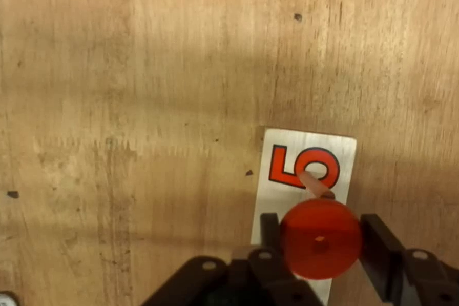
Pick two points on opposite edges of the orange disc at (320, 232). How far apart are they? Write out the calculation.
Physical span ≈ 3.5 cm
Edges: (320, 198), (320, 279)
Apparent span = 279 − 198 = 81 px
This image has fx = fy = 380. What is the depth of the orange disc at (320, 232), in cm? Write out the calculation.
Depth = focal length × physical span ÷ apparent span = 380 × 3.5 ÷ 81 = 16.4 cm
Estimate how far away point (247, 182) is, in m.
0.230
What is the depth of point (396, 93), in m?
0.221
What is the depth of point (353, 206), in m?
0.236
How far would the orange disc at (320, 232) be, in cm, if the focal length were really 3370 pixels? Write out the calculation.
Depth = focal length × physical span ÷ apparent span = 3370 × 3.5 ÷ 81 = 145.6 cm
